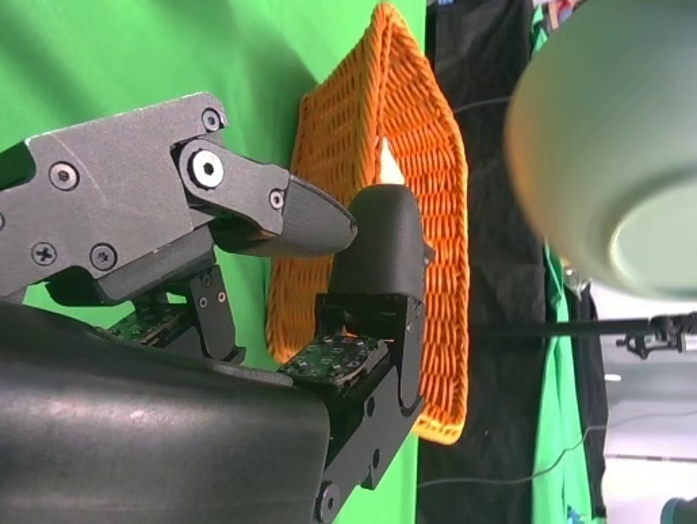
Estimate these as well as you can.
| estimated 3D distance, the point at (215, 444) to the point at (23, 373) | 3 centimeters |
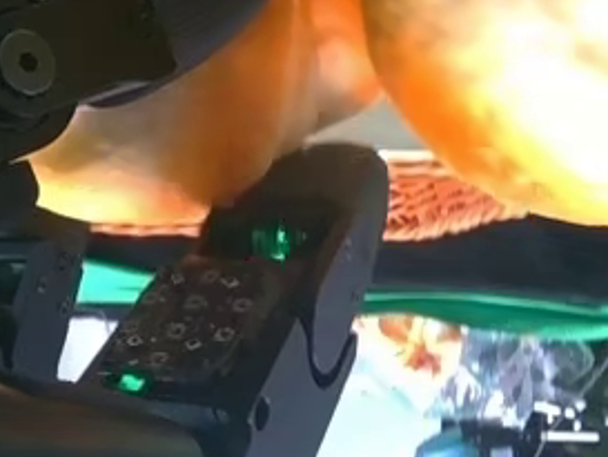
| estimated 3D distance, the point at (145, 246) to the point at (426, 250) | 29 centimeters |
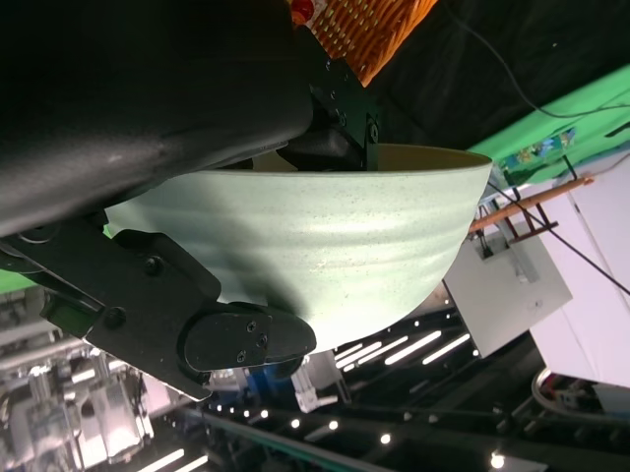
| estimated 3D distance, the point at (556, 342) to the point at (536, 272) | 98 centimeters |
